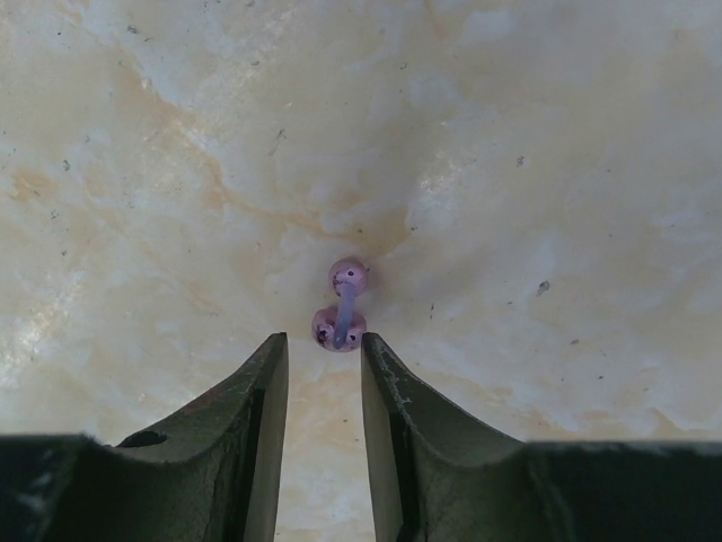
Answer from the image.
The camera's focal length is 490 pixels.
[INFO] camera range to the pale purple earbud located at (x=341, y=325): 16 cm
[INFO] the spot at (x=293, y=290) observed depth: 17 cm
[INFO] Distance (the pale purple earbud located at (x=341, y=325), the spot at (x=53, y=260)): 10 cm
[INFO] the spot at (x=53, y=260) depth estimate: 16 cm
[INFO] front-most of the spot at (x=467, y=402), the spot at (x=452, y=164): the spot at (x=452, y=164)
